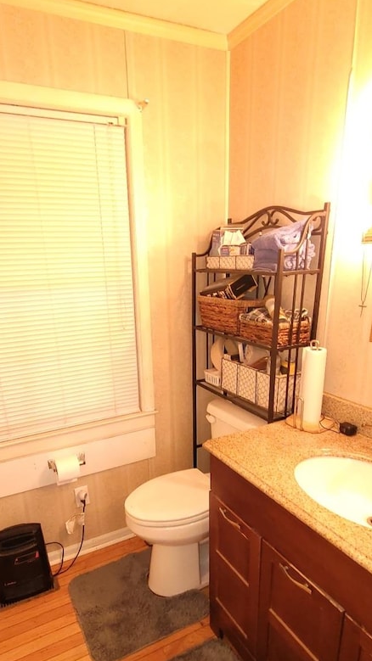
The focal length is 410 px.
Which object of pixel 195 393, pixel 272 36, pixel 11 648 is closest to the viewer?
pixel 11 648

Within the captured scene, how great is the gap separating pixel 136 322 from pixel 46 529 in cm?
118

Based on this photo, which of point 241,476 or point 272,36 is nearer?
point 241,476

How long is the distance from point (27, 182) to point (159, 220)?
0.62 metres

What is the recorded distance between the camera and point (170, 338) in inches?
86.8

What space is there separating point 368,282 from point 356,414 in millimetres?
489

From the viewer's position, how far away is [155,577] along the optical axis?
5.85 feet

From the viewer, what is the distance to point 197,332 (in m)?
2.26

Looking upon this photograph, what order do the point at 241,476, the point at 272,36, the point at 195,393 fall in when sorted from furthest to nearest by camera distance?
the point at 195,393 → the point at 272,36 → the point at 241,476

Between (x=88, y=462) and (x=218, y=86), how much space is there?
1.96 metres

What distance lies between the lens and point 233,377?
6.25 ft

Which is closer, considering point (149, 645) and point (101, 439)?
point (149, 645)

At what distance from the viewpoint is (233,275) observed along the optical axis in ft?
6.62

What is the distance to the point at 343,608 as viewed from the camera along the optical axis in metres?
0.96

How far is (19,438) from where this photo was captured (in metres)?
1.85

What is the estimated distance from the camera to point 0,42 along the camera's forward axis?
1675 mm

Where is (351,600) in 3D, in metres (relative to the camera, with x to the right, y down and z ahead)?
(0.40, 0.66, 0.93)

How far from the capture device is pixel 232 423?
191 cm

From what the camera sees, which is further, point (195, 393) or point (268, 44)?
point (195, 393)

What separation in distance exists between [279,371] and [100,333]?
0.87 meters

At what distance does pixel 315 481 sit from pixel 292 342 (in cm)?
57

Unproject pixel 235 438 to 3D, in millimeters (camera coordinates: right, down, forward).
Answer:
(184, 408, 1490)

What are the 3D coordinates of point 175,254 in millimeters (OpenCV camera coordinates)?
(-59, -375, 2147)
